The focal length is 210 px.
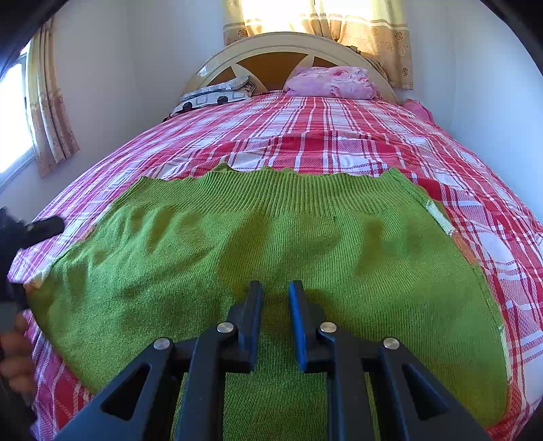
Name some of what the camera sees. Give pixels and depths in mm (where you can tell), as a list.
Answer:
- pillows (331, 83): 942 mm
- bed (339, 129)
- headboard (272, 44)
- green knitted sweater (272, 258): 138 mm

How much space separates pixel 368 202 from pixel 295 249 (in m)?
0.09

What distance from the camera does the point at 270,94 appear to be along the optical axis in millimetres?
1218

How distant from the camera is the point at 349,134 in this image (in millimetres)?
340

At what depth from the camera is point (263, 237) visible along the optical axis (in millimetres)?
154

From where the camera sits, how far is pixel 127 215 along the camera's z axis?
19.8 cm

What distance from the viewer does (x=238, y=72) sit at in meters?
1.30

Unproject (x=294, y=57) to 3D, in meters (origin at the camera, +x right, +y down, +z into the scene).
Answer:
(0.151, -1.325, 1.153)

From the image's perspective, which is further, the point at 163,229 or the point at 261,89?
the point at 261,89

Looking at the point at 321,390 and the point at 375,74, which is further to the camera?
the point at 375,74

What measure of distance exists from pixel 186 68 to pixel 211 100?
666mm

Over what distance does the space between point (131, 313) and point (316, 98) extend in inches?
45.71

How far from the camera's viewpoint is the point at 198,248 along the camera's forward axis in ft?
0.48

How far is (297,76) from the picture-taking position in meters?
1.08

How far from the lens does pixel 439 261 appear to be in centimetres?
11.2

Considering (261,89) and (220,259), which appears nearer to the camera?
(220,259)

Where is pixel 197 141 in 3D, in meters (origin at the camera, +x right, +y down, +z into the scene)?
(-0.195, -0.230, 0.468)

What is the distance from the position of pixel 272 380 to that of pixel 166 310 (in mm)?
75
